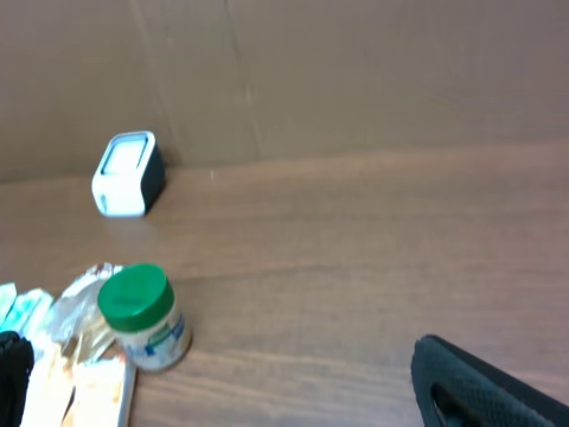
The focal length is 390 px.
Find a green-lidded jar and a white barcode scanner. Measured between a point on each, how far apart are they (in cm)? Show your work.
Green-lidded jar: at (135, 297), depth ≈ 33.8 cm
White barcode scanner: at (130, 176), depth ≈ 58.2 cm
Difference across the image ≈ 14.5 cm
Depth difference = 58.2 - 33.8 = 24.4 cm
Total distance = sqrt(difference across the image^2 + depth difference^2) = sqrt(14.5^2 + 24.4^2) = 28.4 cm
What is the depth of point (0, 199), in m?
0.79
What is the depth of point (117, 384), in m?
0.33
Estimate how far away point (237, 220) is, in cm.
54.0
